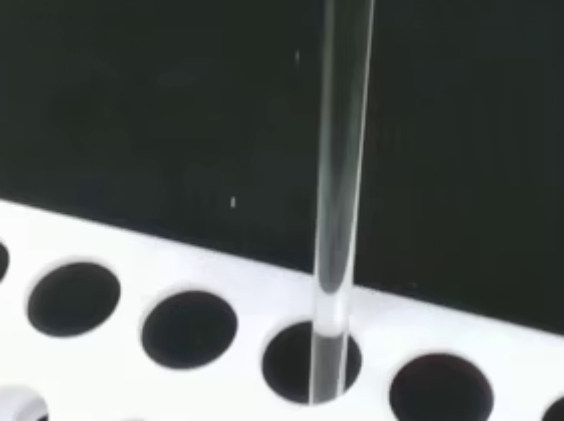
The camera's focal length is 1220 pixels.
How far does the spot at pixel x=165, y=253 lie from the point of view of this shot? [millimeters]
283 mm

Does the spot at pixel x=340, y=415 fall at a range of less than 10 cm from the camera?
Nope

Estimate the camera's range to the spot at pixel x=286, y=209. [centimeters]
40.0 cm

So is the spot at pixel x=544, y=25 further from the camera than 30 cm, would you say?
Yep

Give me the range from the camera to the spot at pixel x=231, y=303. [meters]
0.273 m

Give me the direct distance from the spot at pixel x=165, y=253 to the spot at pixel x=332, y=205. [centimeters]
6.5 cm

